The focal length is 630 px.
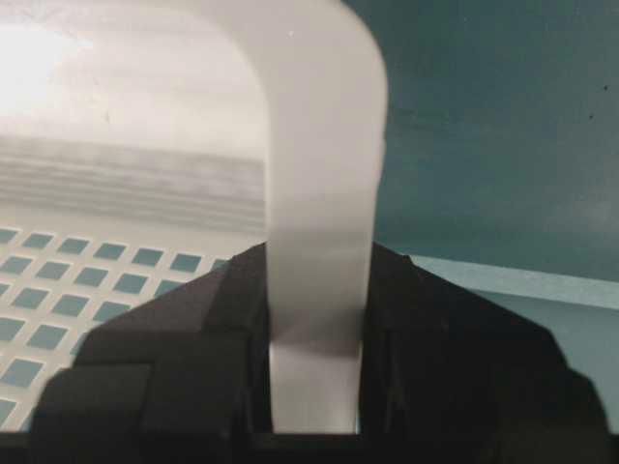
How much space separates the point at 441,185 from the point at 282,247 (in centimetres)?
11.8

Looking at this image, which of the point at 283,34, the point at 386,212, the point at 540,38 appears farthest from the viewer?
the point at 386,212

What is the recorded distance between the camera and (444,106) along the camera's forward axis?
0.204 meters

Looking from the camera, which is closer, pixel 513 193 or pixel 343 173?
pixel 343 173

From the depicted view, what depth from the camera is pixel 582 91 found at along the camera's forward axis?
0.195 metres

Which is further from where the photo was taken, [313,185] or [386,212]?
[386,212]

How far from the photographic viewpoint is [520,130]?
20.5 cm

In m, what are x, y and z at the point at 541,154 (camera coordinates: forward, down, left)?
(0.208, -0.030, -0.076)

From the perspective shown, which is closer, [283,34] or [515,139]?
[283,34]

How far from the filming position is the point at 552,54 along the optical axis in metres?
0.190

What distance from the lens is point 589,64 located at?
0.624 feet

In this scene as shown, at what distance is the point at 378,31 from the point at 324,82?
0.104 m

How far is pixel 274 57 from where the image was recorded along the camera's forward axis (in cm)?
9.8

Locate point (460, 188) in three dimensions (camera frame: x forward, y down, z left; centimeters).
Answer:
(22.0, -2.0, -5.3)

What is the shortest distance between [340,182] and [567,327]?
17.3 centimetres

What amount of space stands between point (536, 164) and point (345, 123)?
0.128m

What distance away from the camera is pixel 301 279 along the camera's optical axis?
120 millimetres

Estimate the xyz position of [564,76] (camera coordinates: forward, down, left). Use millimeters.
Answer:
(193, -52, -78)

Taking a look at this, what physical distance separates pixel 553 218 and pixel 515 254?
0.019 meters

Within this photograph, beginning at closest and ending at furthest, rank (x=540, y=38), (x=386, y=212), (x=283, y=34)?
(x=283, y=34)
(x=540, y=38)
(x=386, y=212)

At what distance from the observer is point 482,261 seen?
23.6 centimetres

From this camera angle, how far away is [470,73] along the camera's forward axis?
197mm
